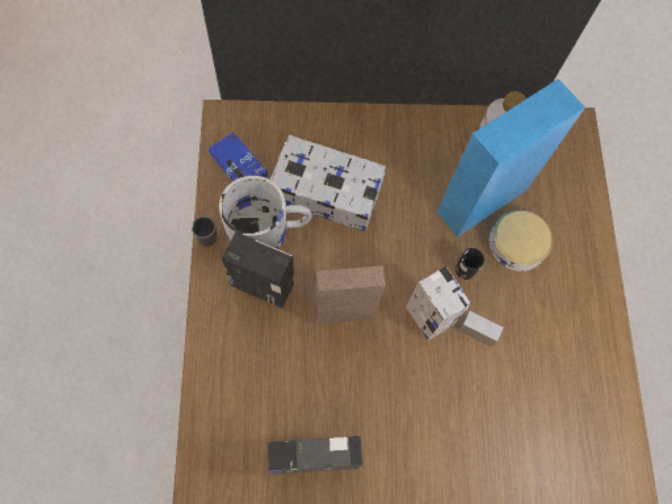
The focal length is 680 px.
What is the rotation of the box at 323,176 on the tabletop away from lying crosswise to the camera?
19°.
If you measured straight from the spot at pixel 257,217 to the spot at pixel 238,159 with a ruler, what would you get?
0.094 meters.
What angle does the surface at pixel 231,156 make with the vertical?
90°.
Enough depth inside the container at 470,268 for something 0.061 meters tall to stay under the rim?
Nope.
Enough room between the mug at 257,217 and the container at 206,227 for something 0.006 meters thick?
Yep.
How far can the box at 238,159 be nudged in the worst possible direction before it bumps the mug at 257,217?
0.021 meters.
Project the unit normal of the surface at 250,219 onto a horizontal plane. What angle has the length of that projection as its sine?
0°.
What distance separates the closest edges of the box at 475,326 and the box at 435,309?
0.009 meters.
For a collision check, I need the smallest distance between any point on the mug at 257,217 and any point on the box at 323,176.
0.008 meters.
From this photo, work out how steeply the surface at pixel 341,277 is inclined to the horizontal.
0°.
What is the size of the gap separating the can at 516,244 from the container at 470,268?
0.031 meters.
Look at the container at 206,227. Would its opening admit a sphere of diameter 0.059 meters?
Nope.
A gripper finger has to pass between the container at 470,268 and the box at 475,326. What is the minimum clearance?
0.053 meters.
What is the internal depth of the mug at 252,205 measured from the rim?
0.084 meters.
